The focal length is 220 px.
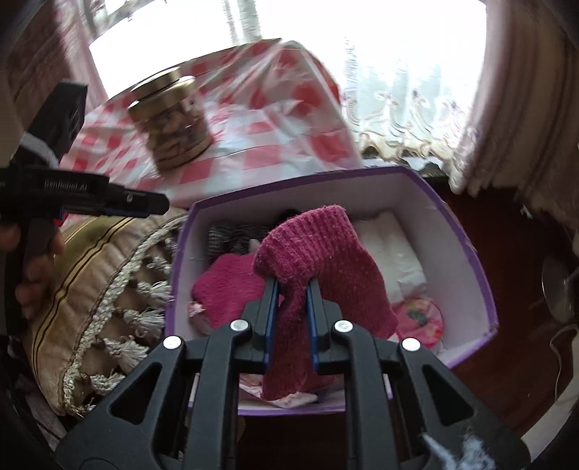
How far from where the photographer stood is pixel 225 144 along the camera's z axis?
0.38 meters

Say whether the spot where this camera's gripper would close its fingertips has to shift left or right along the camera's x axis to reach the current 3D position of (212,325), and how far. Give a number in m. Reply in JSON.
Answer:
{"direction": "left", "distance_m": 0.084}

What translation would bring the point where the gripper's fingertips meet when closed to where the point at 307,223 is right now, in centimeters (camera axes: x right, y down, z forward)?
(0.8, -3.8, 0.0)

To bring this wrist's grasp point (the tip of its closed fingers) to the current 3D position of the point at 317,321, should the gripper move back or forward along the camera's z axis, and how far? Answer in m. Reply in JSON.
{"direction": "back", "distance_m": 0.050}

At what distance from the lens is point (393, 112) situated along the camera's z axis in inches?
31.58

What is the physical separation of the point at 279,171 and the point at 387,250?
189 millimetres

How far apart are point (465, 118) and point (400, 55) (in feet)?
1.41

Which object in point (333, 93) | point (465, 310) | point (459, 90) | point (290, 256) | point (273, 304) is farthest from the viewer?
point (459, 90)

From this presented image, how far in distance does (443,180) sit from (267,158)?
1.11m

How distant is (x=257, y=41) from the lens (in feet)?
1.79

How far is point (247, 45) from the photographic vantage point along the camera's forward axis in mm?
556

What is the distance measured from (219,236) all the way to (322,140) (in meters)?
0.21

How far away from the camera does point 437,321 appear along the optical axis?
0.734 feet

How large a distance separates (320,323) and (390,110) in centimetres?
99.5

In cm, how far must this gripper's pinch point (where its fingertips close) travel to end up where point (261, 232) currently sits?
18.0

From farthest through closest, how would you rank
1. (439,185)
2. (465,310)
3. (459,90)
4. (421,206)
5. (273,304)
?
(439,185)
(459,90)
(421,206)
(465,310)
(273,304)

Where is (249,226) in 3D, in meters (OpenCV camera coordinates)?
(-0.059, 0.002, 0.306)

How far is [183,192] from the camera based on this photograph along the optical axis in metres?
0.31

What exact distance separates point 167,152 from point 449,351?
528 millimetres

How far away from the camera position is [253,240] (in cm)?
27.3

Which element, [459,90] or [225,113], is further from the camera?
[459,90]

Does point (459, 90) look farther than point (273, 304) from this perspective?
Yes

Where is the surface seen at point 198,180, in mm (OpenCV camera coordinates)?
(-147, -70, 323)

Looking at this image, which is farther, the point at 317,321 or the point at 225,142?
the point at 225,142

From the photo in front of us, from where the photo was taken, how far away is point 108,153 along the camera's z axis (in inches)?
21.38

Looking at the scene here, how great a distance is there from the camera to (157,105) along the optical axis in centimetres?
26.8

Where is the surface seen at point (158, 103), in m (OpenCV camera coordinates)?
(-0.212, -0.192, 0.268)
